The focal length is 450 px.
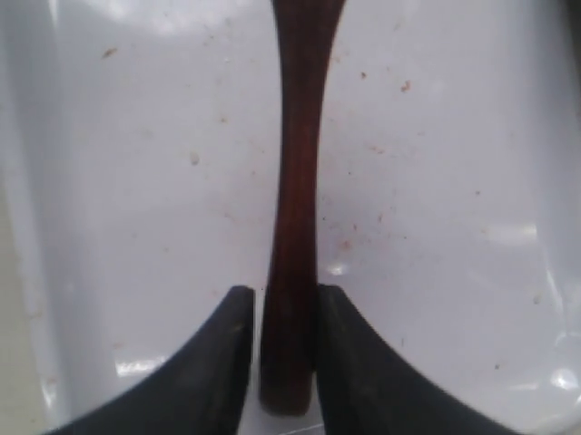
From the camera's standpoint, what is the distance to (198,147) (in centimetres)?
15.3

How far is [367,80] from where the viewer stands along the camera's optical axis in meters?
0.163

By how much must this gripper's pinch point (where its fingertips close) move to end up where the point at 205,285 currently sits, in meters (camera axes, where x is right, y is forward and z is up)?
(-0.028, 0.032, 0.002)

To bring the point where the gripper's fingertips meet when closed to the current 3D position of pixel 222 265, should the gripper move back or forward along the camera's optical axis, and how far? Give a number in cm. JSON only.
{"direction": "forward", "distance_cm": 3.3}

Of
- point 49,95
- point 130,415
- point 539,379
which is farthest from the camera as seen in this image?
point 539,379

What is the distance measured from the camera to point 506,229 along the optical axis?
169 mm

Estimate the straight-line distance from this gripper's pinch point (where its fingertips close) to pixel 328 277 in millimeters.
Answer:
41

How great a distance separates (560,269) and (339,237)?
87 mm

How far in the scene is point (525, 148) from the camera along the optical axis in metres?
0.171

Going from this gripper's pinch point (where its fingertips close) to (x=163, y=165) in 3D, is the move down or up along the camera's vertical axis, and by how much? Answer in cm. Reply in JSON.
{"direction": "up", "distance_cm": 4.3}

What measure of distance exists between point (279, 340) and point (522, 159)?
0.389ft

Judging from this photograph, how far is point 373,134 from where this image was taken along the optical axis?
0.163 meters

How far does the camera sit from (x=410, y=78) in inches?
6.50

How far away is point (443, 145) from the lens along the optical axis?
0.166 m

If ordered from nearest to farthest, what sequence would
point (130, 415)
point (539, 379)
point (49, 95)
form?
1. point (130, 415)
2. point (49, 95)
3. point (539, 379)

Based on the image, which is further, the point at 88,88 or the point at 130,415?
the point at 88,88

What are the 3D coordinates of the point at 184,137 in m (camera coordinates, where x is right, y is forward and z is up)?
(-0.036, 0.153, 0.021)

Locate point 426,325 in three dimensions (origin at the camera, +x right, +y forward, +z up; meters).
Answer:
(0.050, 0.163, -0.046)

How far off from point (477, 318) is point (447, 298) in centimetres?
1.4

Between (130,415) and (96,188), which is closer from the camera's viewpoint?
(130,415)

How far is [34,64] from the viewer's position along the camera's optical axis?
0.146m

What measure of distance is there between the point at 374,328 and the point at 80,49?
12.7cm

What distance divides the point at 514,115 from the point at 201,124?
11.6 cm

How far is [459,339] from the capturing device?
0.165 meters

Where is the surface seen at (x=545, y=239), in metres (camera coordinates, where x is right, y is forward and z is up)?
(0.097, 0.171, -0.015)

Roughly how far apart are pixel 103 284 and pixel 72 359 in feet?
0.083

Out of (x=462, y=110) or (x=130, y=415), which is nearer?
(x=130, y=415)
